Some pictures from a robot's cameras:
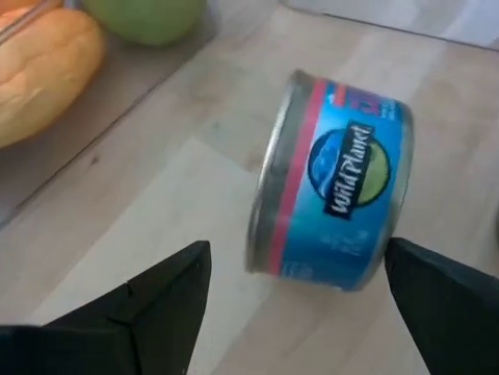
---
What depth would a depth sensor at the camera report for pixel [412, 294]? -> Somewhere near 88 mm.
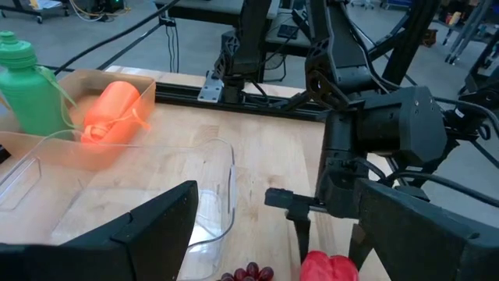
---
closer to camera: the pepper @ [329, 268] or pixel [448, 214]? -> Pixel [448, 214] is nearer the lens.
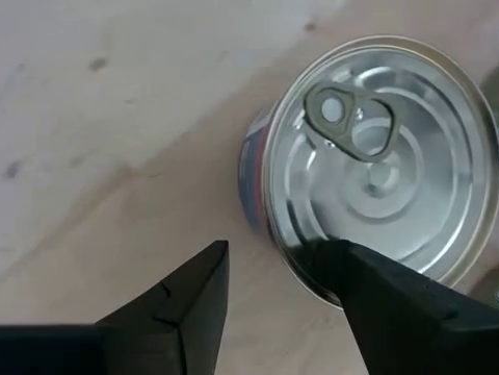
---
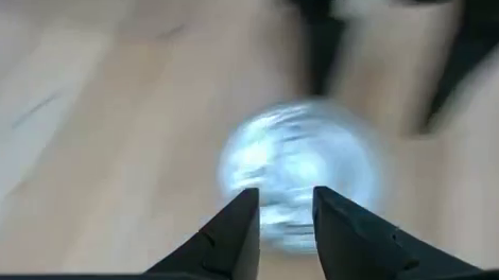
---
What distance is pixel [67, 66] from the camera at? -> Looks like 239 mm.
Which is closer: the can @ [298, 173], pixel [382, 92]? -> Closer: the can @ [298, 173]
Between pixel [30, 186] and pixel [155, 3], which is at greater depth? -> My answer is pixel [155, 3].
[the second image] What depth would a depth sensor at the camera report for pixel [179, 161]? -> Its depth is about 472 mm.
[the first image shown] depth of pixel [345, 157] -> 96 mm, roughly.
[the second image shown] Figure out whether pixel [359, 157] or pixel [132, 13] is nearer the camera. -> Pixel [359, 157] is closer.
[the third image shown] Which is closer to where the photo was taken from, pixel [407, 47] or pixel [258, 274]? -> Pretty sure it's pixel [407, 47].
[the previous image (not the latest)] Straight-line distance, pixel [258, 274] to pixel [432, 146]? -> roughly 75 mm
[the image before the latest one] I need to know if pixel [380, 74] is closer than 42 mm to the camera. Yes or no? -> no
